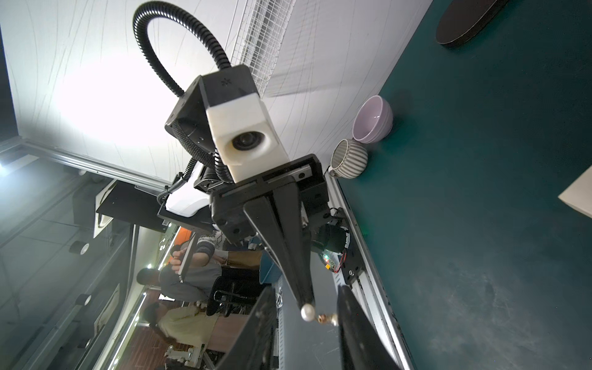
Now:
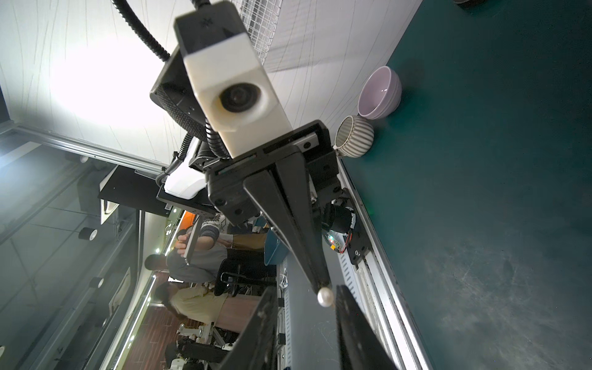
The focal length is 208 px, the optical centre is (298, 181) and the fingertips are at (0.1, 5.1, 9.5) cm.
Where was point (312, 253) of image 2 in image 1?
[299, 274]
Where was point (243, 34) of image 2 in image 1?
[254, 93]
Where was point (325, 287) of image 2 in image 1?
[308, 303]
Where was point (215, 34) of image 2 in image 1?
[232, 91]
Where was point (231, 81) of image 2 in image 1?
[242, 130]
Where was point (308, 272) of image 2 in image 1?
[294, 290]
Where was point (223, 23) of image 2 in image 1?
[239, 83]
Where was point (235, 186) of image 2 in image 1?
[236, 208]
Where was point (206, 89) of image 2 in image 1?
[222, 135]
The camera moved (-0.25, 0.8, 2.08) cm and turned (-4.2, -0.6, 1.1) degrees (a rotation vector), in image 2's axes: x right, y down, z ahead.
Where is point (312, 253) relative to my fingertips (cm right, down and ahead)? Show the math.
Match in image 1: (299, 274)
Lens distortion: small
With the camera's turn undone = (299, 274) rotated by (4.2, 0.6, -1.1) degrees = (303, 256)
Shift in x = 303 - 312 = -9 px, too small to triangulate
Depth ≈ 11.6 cm
Right of the camera ≈ 0.8 cm
Down from the camera ≈ 3.8 cm
From the fingertips = (right, down, depth) - fingertips = (0.8, 3.8, 11.6) - (0.1, 5.1, 9.5) = (0.7, -1.3, 2.1) cm
Between the fingers? no
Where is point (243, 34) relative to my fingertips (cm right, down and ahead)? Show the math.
Match in image 1: (254, 93)
Lens distortion: small
With the camera's turn undone = (254, 93) rotated by (4.2, 0.6, -1.1) degrees = (253, 76)
Shift in y = 76 - 34 = 42 px
Pixels from centre = 76 - 181 = -105 px
Depth = (focal length · move down - pixels from centre · move ahead) / shift = (208 · 0.8 - (-105) · 2.08) / 42 = (166.4 - (-218.4)) / 42 = 384.8 / 42 = 9.2 cm
Right of the camera ≈ -2.4 cm
Down from the camera ≈ -6.1 cm
From the fingertips = (right, down, depth) - fingertips = (-2.4, -6.1, 9.2) - (0.1, 5.1, 9.5) = (-2.5, -11.2, -0.3) cm
Between the fingers? no
